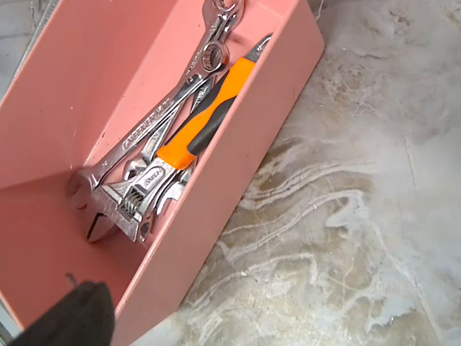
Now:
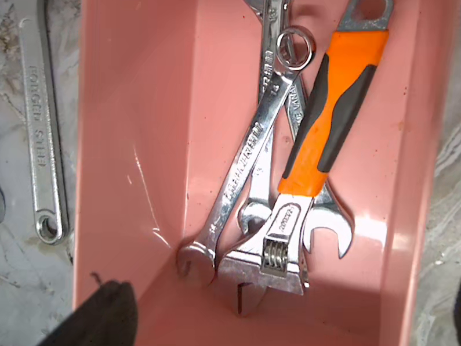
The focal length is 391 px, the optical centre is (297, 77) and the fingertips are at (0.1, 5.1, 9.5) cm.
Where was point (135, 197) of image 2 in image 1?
[67, 119]
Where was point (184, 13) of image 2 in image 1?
[162, 6]
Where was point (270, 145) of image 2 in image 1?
[171, 119]
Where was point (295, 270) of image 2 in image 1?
[138, 219]
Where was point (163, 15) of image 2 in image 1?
[144, 1]
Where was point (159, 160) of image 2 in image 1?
[97, 100]
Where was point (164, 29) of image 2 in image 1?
[142, 11]
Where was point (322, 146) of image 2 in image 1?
[196, 133]
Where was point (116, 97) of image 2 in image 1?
[84, 43]
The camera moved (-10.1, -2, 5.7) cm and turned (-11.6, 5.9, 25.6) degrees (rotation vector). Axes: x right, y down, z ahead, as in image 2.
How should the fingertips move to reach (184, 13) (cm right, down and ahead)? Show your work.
In image 1: (162, 6)
Lens distortion: small
Without the rotation = (162, 6) rotated by (11.6, -5.9, -25.6) degrees = (71, 0)
Disparity in x = 71 − 184 = -113 px
Pixels from centre = 71 − 297 = -226 px
Depth = (focal length × move right − pixels from centre × move ahead) / disparity = (391 × (-10.1) − (-226) × 5.7) / (-113) = (-3949.1 − (-1288.2)) / (-113) = -2660.9 / (-113) = 23.5 cm
Right of the camera ≈ -6.8 cm
Down from the camera ≈ -3.6 cm
Offset = (right, down, depth) − fingertips = (-6.8, -3.6, 23.5) − (0.1, 5.1, 9.5) = (-6.9, -8.7, 14.0) cm
Between the fingers? no
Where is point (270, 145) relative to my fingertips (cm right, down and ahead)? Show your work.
In image 1: (171, 119)
Lens distortion: small
Without the rotation = (171, 119) rotated by (11.6, -5.9, -25.6) degrees = (143, 103)
Disparity in x = 143 − 270 = -127 px
Pixels from centre = 143 − 297 = -154 px
Depth = (focal length × move right − pixels from centre × move ahead) / disparity = (391 × (-10.1) − (-154) × 5.7) / (-127) = (-3949.1 − (-877.8)) / (-127) = -3071.3 / (-127) = 24.2 cm
Right of the camera ≈ -1.7 cm
Down from the camera ≈ 3.9 cm
Offset = (right, down, depth) − fingertips = (-1.7, 3.9, 24.2) − (0.1, 5.1, 9.5) = (-1.8, -1.2, 14.7) cm
Between the fingers? no
